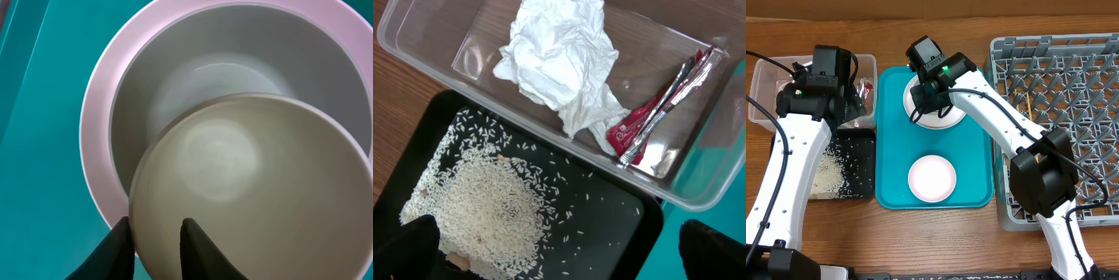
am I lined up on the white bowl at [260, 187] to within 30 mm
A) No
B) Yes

A

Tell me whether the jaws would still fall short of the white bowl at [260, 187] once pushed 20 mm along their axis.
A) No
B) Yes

B

